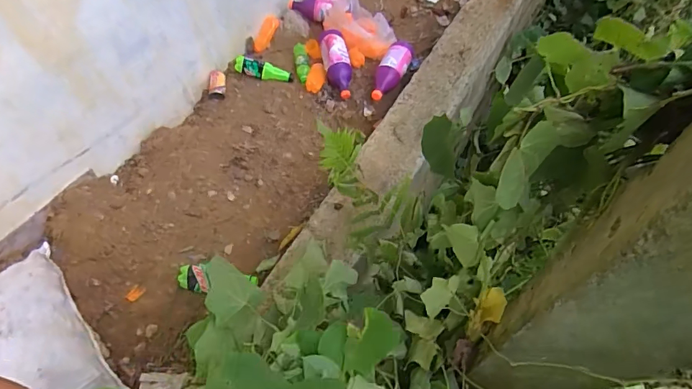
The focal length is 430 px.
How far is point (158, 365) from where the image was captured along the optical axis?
3.242ft

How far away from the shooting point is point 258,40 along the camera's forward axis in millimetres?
1593

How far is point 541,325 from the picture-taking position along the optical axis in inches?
16.51

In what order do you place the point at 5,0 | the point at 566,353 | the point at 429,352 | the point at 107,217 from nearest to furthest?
the point at 566,353 → the point at 429,352 → the point at 5,0 → the point at 107,217

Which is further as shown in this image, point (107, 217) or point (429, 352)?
point (107, 217)

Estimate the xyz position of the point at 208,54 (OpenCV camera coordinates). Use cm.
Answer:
(-46.2, -46.8, 145.2)

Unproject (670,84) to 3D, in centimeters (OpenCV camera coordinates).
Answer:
(23.0, -7.8, 30.6)

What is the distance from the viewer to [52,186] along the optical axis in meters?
1.126

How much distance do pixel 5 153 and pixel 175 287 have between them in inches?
19.54

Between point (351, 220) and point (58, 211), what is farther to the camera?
point (58, 211)

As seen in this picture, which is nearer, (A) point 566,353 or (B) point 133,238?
(A) point 566,353

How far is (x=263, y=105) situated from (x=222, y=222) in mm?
447

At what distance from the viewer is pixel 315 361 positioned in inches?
21.46

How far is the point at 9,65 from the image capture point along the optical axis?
0.915 m

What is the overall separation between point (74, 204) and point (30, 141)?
7.88 inches

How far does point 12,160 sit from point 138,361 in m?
0.559

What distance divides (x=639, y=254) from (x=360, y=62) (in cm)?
128.4

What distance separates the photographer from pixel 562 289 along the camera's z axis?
14.55 inches

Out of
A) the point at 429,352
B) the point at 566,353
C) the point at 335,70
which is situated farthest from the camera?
the point at 335,70

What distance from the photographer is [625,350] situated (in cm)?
37.2

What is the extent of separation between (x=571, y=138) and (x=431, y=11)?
137.8 cm

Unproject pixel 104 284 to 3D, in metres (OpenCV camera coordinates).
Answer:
(-0.616, 0.230, 1.101)

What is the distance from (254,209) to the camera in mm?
1217
